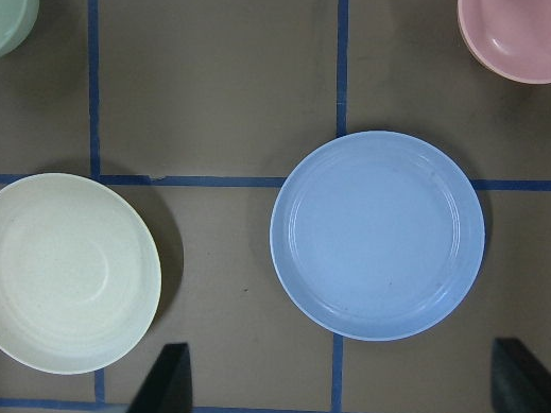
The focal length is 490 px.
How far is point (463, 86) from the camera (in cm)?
47.5
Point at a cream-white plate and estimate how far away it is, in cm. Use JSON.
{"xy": [62, 264], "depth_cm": 50.0}
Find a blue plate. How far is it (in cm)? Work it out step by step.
Pixel: (378, 233)
Opposite edges: (270, 236), (483, 236)
Apparent size = 483 - 270 = 213 px
True size ≈ 20.2 cm
Depth = focal length · true size / apparent size = 490 · 20.2 / 213 = 46.5 cm
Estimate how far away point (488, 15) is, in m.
0.460
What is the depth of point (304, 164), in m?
0.467
